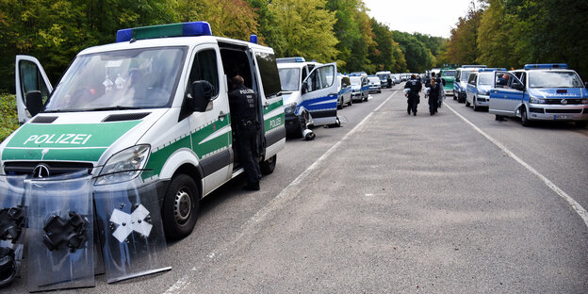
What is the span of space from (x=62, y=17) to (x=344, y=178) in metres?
14.5

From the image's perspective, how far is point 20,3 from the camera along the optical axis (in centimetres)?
1645

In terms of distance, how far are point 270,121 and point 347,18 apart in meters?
61.6

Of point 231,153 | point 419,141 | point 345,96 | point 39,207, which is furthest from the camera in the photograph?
point 345,96

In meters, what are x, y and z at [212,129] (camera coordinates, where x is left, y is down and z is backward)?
(1.07, -0.23, -5.91)

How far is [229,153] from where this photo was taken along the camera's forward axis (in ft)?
21.2

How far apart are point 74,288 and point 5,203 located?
104 centimetres

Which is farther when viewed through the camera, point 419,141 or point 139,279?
point 419,141

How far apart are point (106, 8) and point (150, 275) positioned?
54.0ft

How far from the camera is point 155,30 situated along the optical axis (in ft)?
20.4

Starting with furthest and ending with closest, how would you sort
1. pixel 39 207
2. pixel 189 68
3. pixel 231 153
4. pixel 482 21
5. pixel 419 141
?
pixel 482 21
pixel 419 141
pixel 231 153
pixel 189 68
pixel 39 207

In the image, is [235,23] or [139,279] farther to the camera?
[235,23]

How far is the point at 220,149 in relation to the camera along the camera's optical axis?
6168 millimetres

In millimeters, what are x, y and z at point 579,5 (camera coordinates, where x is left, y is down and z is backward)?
(-11352, -5648, -17984)

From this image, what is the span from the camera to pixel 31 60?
6.24 meters

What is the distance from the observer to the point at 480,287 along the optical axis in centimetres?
373

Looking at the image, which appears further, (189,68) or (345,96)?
(345,96)

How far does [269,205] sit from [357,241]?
5.90 feet

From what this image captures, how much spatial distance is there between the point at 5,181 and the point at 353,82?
2922 cm

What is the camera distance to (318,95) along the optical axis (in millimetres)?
13609

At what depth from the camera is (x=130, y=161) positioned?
14.4ft

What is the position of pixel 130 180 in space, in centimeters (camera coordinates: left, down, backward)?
(154, 31, -425)

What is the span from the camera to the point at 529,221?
211 inches
